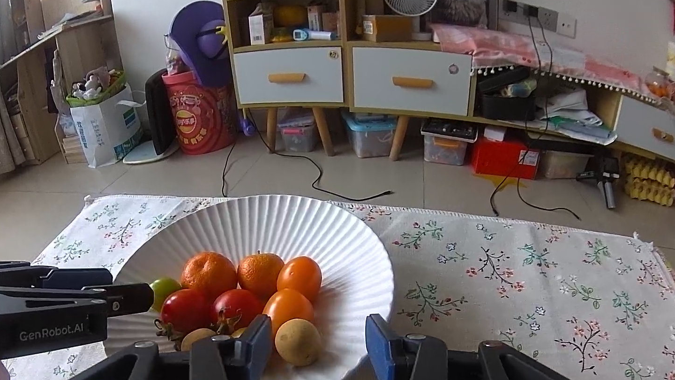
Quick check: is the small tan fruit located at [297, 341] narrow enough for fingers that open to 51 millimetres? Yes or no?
yes
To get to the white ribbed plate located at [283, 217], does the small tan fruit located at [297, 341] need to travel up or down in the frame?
up
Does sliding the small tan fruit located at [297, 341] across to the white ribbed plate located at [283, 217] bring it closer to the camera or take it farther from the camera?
farther
